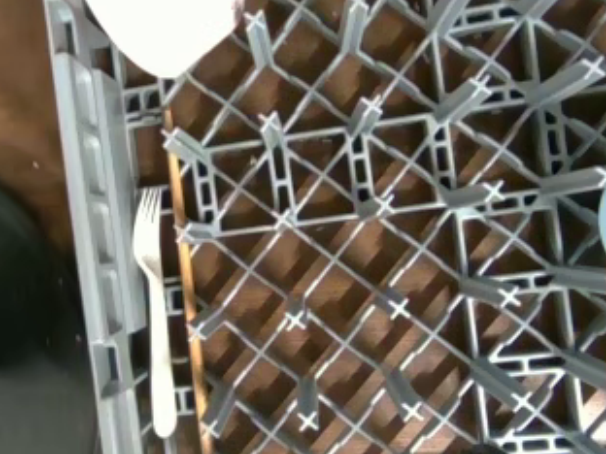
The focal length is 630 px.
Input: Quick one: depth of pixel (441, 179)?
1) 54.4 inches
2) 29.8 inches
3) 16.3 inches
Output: 3
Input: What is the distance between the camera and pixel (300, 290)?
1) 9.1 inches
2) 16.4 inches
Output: 2
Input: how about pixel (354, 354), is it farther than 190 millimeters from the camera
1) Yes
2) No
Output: 1
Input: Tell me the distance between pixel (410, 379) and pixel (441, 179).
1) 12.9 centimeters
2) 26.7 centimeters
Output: 1
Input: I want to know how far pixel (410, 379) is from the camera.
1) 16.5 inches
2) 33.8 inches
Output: 1
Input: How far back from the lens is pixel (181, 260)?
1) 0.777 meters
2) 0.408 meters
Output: 2
